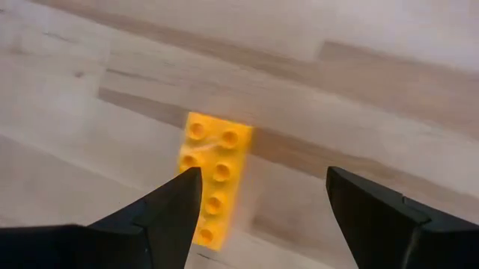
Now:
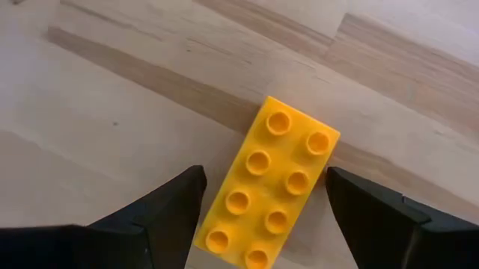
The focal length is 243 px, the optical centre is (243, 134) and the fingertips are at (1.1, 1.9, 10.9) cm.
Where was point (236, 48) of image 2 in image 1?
[233, 83]
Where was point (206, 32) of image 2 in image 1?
[208, 74]
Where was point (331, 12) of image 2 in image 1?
[307, 42]
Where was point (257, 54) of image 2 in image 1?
[253, 86]
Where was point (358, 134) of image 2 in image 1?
[346, 142]
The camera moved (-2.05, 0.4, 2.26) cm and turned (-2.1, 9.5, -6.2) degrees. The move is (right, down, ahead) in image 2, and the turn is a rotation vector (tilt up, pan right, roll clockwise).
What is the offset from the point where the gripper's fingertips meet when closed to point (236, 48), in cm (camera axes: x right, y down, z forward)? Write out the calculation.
Same point in image 1: (233, 83)
Lens distortion: small
Without the rotation = (233, 83) rotated by (2.1, -9.5, 6.2) degrees = (198, 70)
Parallax in x = 198 - 236 = -38 px
Pixels from centre = 198 - 243 = -45 px
Depth = (focal length · move right - pixels from centre · move ahead) / parallax = (243 · (-2.05) - (-45) · 2.26) / (-38) = (-498.15 - (-101.7)) / (-38) = -396.45 / (-38) = 10.4 cm
Right of the camera = (x - centre x) · depth / focal length = (236 - 243) · 10.4 / 243 = -0.3 cm
Down from the camera = (y - centre y) · depth / focal length = (48 - 134) · 10.4 / 243 = -3.7 cm
Offset = (right, down, depth) - fingertips = (-0.3, -3.7, 10.4) - (1.1, 1.9, 10.9) = (-1.4, -5.6, -0.5) cm
Would closing now pinch that exact spot? no
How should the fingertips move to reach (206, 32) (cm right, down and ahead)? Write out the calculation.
Same point in image 1: (208, 74)
Lens distortion: small
Without the rotation = (208, 74) rotated by (2.1, -9.5, 6.2) degrees = (173, 56)
Parallax in x = 173 - 206 = -33 px
Pixels from centre = 173 - 243 = -70 px
Depth = (focal length · move right - pixels from centre · move ahead) / parallax = (243 · (-2.05) - (-70) · 2.26) / (-33) = (-498.15 - (-158.2)) / (-33) = -339.95 / (-33) = 10.3 cm
Right of the camera = (x - centre x) · depth / focal length = (206 - 243) · 10.3 / 243 = -1.6 cm
Down from the camera = (y - centre y) · depth / focal length = (32 - 134) · 10.3 / 243 = -4.3 cm
Offset = (right, down, depth) - fingertips = (-1.6, -4.3, 10.3) - (1.1, 1.9, 10.9) = (-2.7, -6.2, -0.6) cm
Would closing now pinch that exact spot? no
